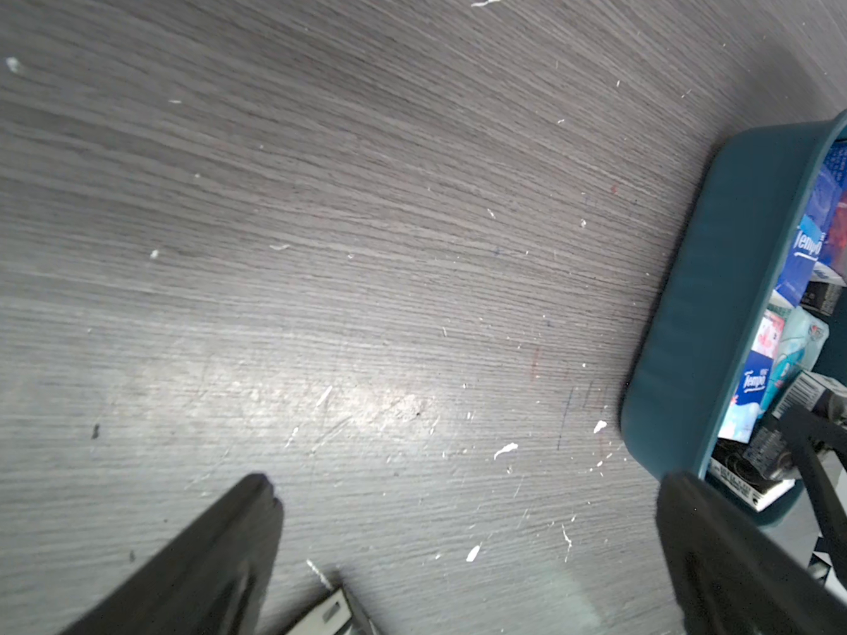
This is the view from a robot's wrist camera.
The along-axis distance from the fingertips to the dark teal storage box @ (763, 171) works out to 0.17 meters.
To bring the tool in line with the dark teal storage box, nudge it right.
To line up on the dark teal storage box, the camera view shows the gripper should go up.
